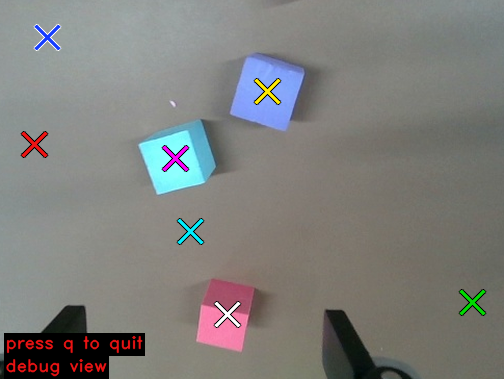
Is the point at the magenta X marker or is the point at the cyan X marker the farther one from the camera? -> the point at the cyan X marker
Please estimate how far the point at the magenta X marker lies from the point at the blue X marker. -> 8.5 inches
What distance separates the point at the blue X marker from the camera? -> 17.9 inches
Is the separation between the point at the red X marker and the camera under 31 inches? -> yes
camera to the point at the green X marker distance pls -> 20.7 inches
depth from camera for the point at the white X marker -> 19.8 inches
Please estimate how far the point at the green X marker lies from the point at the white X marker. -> 12.2 inches
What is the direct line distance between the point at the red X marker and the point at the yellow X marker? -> 12.7 inches
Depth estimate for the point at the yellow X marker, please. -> 15.6 inches
